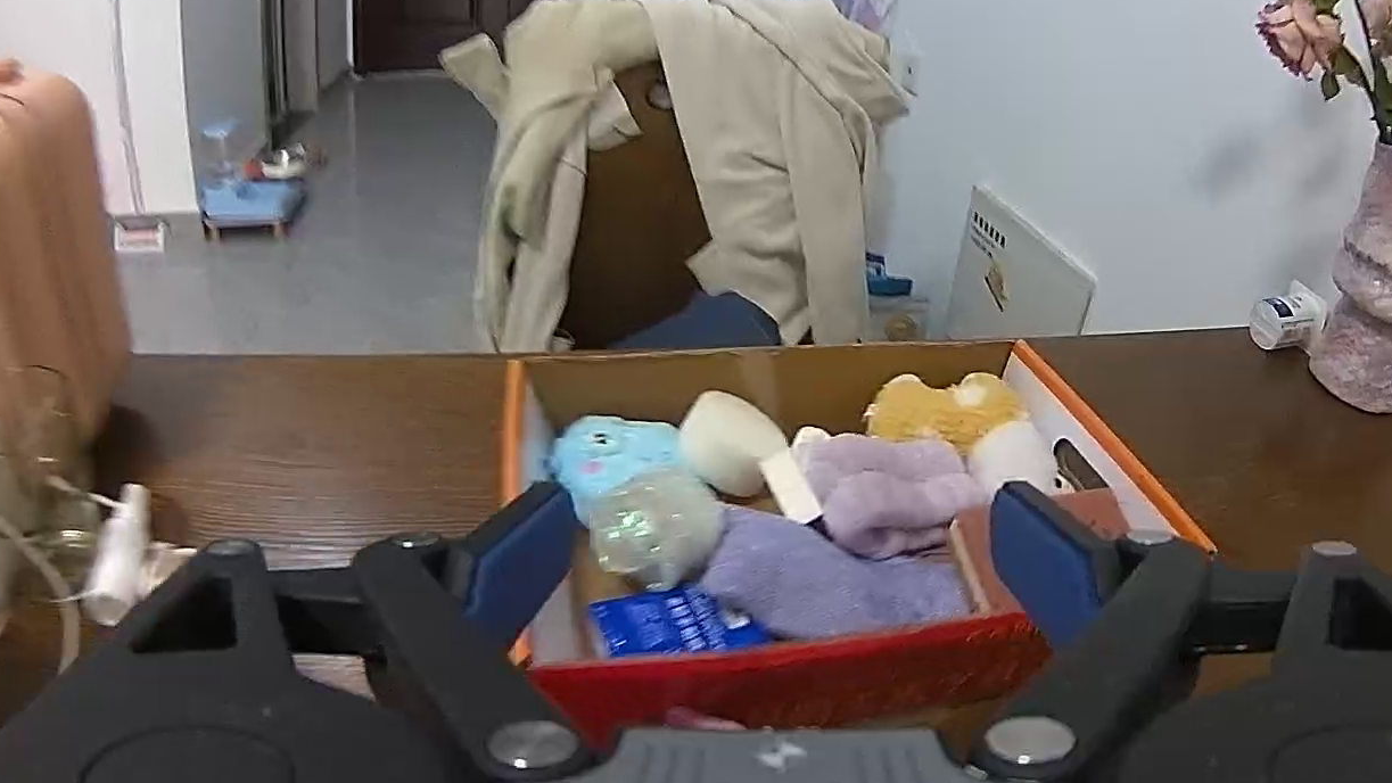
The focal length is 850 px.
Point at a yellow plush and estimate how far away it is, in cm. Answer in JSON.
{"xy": [942, 406], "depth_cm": 50.4}
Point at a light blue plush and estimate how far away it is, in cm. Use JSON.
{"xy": [607, 455], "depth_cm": 44.4}
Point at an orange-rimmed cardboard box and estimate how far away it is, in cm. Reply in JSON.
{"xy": [1105, 445], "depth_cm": 45.4}
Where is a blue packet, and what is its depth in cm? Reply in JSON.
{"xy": [675, 623], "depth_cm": 35.5}
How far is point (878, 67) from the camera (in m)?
1.081
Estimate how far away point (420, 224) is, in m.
2.516
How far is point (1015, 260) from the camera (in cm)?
143.7
